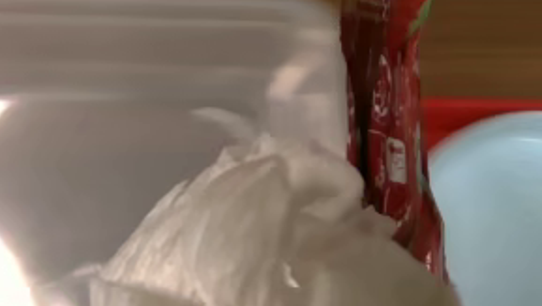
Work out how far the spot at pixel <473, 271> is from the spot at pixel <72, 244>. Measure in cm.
about 19.3cm
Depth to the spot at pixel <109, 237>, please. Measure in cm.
about 28.2cm
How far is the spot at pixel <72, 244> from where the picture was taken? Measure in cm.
about 28.0cm
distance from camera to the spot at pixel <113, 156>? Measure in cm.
about 28.7cm
